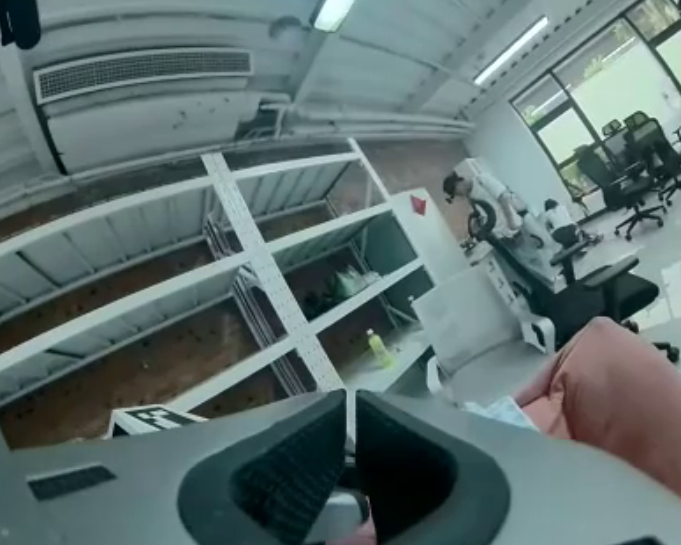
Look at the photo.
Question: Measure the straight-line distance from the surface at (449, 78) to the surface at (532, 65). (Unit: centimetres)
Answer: Straight line: 228.5 cm.

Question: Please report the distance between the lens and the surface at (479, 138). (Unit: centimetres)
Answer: The depth is 459.6 cm.

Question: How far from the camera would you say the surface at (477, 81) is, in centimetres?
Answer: I'd estimate 278.7 cm.

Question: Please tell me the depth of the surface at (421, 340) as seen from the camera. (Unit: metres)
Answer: 1.566 m, roughly.

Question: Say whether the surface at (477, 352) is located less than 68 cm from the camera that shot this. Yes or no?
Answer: no

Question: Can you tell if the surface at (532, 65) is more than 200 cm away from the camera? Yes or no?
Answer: yes

